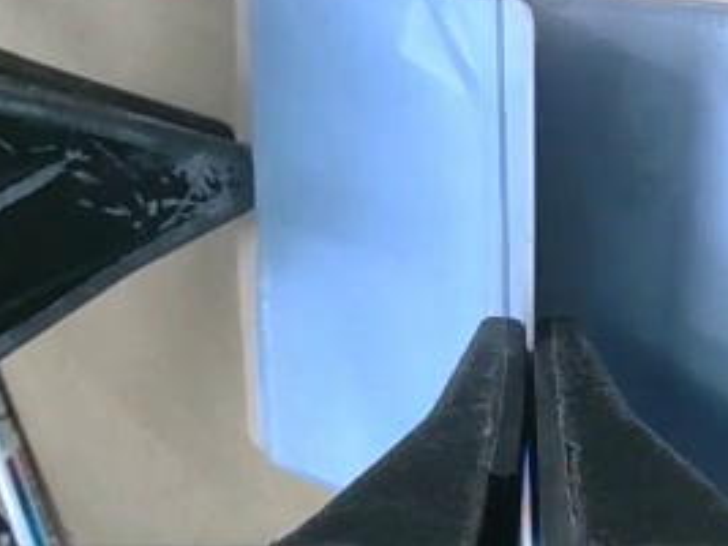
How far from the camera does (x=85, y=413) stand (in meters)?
0.34

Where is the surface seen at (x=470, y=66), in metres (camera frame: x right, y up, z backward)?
(0.016, 0.030, -0.169)

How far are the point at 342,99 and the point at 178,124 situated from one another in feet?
0.14

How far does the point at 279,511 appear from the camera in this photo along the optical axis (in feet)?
0.87

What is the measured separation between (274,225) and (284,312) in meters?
0.02

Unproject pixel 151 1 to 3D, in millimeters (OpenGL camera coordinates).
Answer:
(-45, 59, -263)

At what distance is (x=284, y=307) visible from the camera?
219 millimetres

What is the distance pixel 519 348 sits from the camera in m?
0.13

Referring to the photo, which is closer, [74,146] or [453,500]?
[453,500]

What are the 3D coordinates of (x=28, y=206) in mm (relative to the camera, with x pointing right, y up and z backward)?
(-56, 12, -212)

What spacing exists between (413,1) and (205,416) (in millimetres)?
135

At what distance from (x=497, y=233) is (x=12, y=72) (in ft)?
0.32

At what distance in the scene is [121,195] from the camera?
0.22 metres

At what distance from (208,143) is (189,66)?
4.5cm

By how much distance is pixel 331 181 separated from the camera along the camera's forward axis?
0.659ft

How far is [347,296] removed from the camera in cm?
20.4

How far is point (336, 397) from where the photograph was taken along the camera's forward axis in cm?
21.2

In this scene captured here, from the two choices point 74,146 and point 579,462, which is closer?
point 579,462

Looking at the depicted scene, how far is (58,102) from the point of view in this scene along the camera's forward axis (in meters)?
0.20
